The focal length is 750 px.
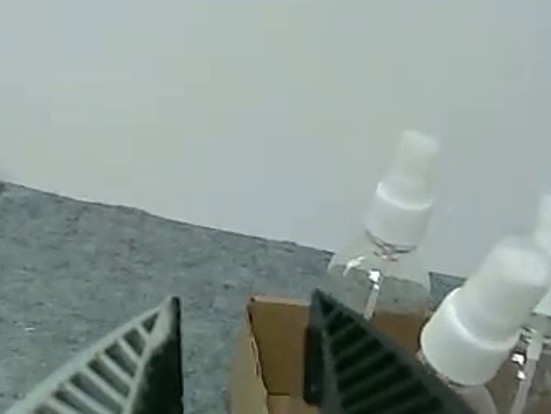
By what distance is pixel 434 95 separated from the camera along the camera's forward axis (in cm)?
52.5

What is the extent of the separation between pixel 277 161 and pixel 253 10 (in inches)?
4.59

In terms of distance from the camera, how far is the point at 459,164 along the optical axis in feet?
1.81

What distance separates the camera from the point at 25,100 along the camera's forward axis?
0.56 meters

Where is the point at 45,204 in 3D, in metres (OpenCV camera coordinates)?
(-0.168, -0.002, 0.544)

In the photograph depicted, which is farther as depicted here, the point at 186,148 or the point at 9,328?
the point at 186,148

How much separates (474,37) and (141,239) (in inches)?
10.56

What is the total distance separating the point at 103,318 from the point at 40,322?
36 mm

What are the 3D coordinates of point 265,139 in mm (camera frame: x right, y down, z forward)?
(-7, -50, 560)

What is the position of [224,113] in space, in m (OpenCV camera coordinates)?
(-0.038, -0.070, 0.553)

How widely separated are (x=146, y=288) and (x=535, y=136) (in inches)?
11.40

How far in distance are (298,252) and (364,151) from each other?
91mm

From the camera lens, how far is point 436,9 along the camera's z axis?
1.622ft

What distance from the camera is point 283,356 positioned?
0.42 meters

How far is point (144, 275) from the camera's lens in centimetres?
48.7

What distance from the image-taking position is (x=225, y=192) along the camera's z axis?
0.57 meters

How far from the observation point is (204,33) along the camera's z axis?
52.3cm

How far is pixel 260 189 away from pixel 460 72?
170mm

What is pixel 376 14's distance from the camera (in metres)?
0.50
